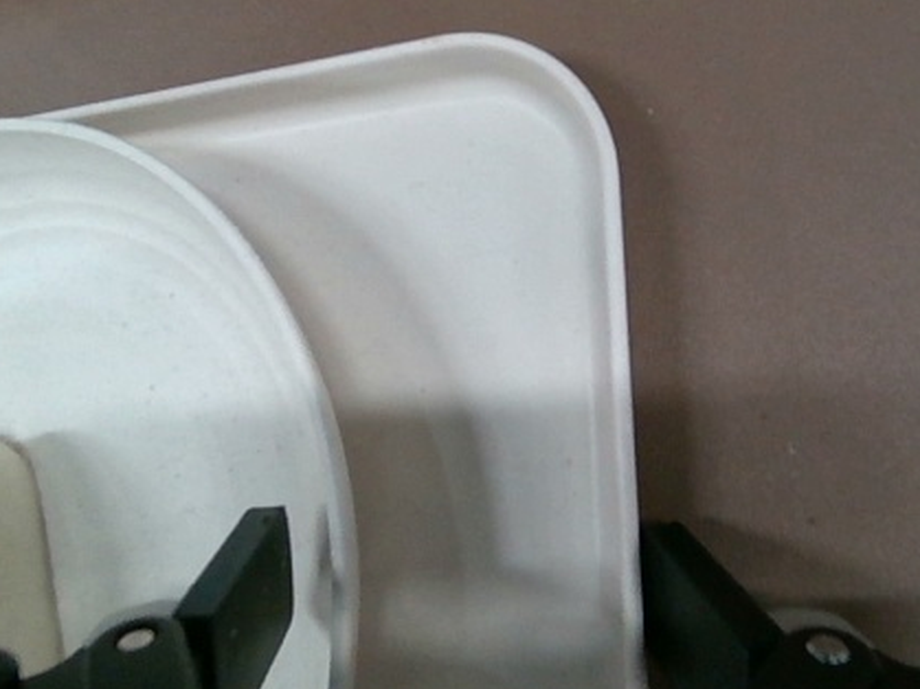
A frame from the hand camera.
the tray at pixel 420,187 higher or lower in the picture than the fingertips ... higher
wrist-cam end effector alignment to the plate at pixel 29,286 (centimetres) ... 11 to the left, 4 up
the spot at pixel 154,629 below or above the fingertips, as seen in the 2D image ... below
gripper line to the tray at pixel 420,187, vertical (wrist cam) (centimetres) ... 7 up
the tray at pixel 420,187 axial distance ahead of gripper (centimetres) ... 2
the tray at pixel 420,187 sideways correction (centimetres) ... 1 to the left
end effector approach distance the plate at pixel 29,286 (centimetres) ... 4
